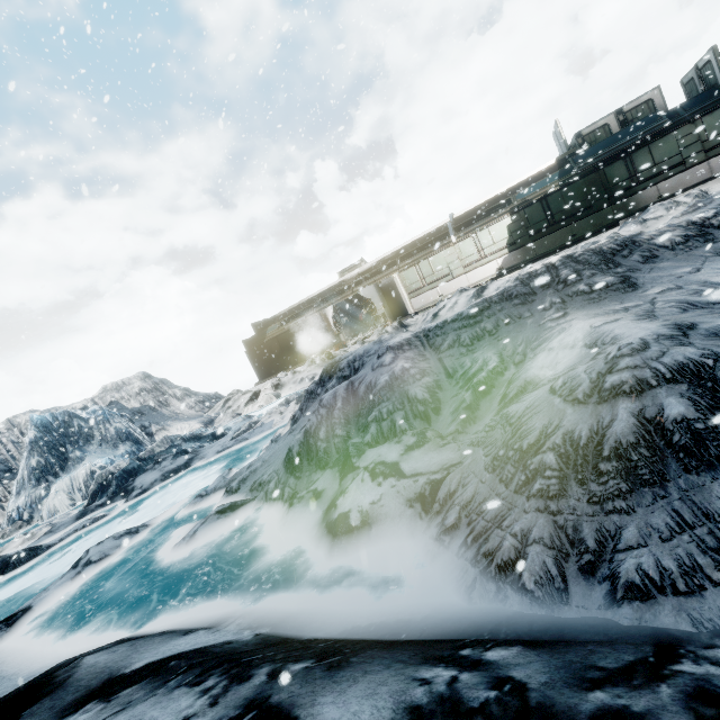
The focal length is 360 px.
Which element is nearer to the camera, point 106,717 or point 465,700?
point 465,700

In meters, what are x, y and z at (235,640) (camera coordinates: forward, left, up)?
(2.77, 0.96, -2.16)

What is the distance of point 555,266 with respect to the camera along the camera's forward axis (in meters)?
5.75

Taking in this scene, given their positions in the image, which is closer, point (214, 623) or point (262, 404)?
point (214, 623)

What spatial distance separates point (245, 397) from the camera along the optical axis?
892 inches

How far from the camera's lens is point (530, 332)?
5008 mm

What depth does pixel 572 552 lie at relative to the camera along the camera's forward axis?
2.26m

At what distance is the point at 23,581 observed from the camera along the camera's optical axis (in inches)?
342

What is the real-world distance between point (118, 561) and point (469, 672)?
24.1 feet

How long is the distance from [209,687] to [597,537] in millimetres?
2313

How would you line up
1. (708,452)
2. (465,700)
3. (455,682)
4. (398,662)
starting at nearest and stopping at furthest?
(465,700) → (455,682) → (398,662) → (708,452)

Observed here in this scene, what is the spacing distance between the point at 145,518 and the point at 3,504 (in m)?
15.7

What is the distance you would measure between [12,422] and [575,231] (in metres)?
35.1

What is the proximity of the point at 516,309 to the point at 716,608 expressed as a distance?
446cm

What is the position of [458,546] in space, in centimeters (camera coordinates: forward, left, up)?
(294, -80, -152)

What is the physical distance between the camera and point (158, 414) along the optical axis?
2484cm

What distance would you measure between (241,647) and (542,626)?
2.05 meters

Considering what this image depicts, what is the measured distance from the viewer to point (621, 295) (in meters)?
4.73

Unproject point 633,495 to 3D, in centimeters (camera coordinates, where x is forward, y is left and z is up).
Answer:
(222, -169, -84)

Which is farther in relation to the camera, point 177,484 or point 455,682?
point 177,484

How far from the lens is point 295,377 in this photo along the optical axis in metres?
21.7

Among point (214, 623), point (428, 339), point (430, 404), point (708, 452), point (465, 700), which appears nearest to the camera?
point (465, 700)

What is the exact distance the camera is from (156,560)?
579cm
